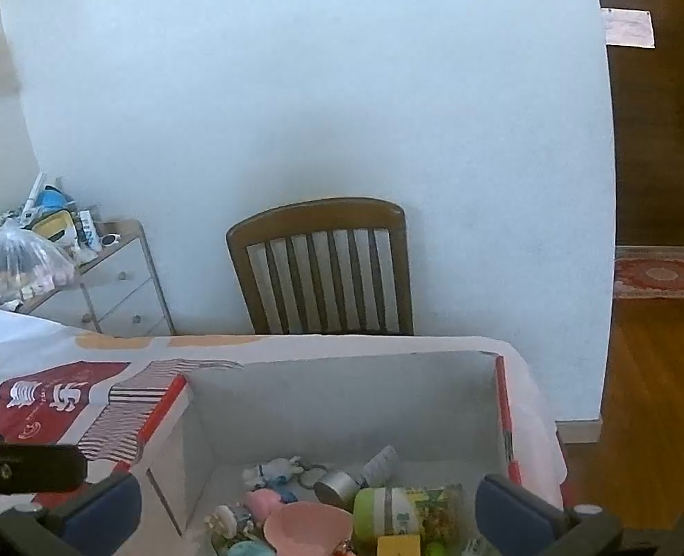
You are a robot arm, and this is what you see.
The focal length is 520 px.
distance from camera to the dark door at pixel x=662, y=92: 7.4 ft.
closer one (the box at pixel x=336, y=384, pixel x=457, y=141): The box at pixel x=336, y=384.
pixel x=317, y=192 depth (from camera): 4.3 ft.
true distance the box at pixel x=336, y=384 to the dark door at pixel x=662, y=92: 9.0 ft.
